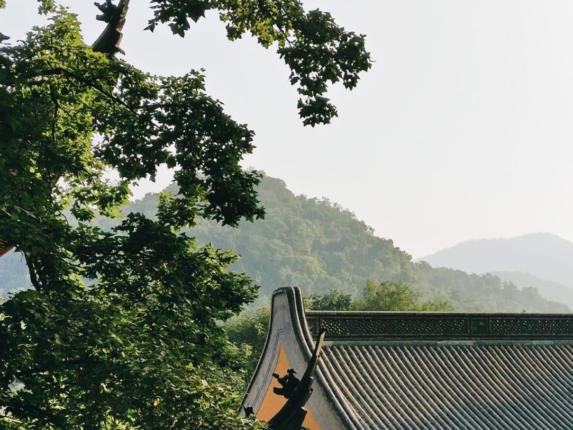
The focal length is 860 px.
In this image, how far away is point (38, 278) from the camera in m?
5.04

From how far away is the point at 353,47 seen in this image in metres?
5.95

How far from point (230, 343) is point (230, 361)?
12.7 inches

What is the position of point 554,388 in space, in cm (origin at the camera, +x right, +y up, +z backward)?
(450, -291, -1400)

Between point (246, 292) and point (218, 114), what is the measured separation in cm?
131

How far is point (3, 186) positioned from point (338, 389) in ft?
30.0

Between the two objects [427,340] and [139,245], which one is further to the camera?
[427,340]

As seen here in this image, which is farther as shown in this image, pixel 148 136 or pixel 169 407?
pixel 148 136

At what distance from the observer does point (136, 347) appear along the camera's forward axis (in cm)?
496

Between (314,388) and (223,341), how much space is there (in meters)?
7.12

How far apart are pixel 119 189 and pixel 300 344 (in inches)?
276

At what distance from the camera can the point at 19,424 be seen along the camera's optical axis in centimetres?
480

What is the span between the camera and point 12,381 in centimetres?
479

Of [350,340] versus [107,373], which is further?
[350,340]

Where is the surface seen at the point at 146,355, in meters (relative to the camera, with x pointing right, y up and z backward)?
(-0.79, -0.80, -4.94)

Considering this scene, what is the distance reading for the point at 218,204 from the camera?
5780 millimetres

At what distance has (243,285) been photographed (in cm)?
623

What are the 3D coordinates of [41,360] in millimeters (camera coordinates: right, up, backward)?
(-1311, -787, -4738)

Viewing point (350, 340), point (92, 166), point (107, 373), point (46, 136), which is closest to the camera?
point (107, 373)

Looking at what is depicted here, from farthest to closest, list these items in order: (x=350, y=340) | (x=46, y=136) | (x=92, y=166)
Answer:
(x=350, y=340)
(x=92, y=166)
(x=46, y=136)

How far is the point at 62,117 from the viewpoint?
6.62 meters

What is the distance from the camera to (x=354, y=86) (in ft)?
19.8

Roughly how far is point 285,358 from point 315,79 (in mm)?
8313
